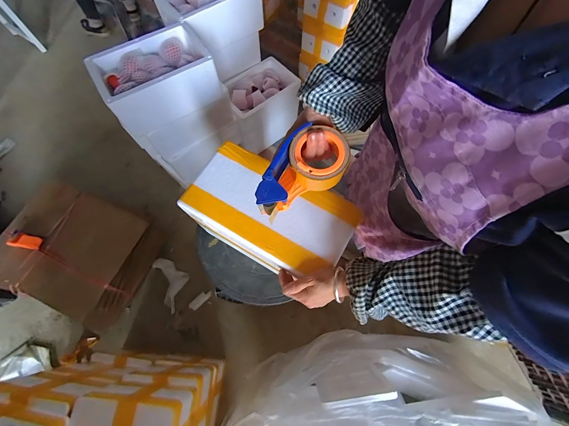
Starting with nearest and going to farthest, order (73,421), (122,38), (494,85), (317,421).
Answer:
(494,85)
(73,421)
(317,421)
(122,38)

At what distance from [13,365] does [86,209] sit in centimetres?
67.5

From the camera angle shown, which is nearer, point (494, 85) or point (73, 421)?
point (494, 85)

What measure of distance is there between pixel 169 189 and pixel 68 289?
1.840ft

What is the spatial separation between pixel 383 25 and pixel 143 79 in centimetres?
71.3

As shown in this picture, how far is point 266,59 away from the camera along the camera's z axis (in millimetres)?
1239

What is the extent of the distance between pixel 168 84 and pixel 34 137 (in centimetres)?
133.1

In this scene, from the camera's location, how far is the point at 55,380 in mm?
647

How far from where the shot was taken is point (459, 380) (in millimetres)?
811

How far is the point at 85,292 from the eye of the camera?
2.985 feet

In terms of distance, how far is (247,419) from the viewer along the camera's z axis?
63.1 centimetres

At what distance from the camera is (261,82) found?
1.214 metres

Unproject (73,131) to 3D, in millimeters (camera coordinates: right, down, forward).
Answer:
(-1242, -480, 1509)

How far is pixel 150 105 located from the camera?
0.777m

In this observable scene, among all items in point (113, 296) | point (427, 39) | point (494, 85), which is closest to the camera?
point (494, 85)

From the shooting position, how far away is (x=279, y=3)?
2.031 metres

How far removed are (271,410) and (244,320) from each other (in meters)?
0.455

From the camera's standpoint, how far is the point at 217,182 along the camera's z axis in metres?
0.511

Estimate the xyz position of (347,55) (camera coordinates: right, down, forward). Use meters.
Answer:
(0.090, -0.227, 0.369)

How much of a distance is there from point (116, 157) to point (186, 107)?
0.796 m

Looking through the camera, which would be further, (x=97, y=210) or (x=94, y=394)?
(x=97, y=210)

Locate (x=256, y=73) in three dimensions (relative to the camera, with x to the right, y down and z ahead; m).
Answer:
(-0.135, -0.662, 1.220)

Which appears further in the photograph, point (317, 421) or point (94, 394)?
point (317, 421)
